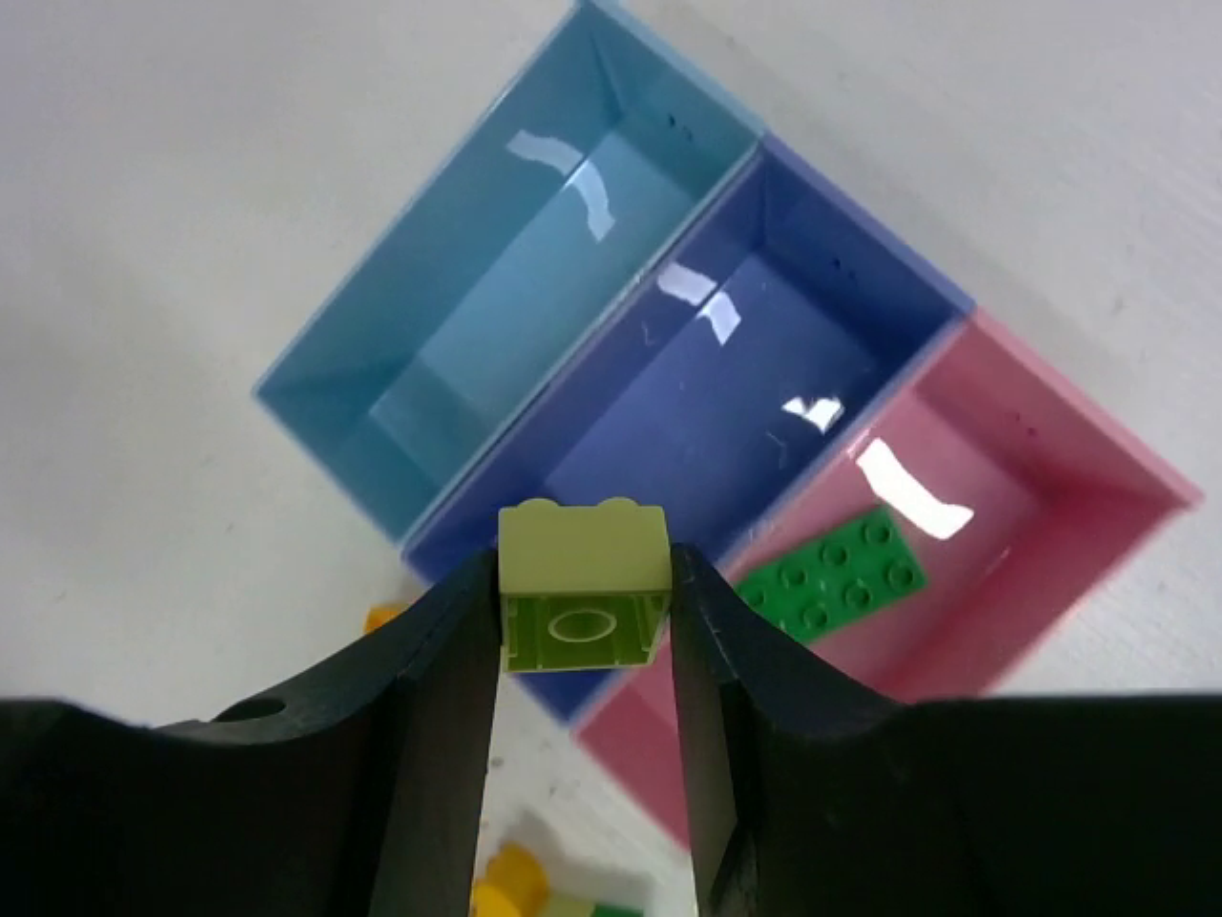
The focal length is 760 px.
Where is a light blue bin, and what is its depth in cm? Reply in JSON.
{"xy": [604, 151], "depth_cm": 29.5}
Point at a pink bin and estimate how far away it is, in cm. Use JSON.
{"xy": [1020, 495], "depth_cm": 26.2}
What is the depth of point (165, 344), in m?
0.337
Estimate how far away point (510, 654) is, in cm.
14.9
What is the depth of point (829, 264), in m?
0.249
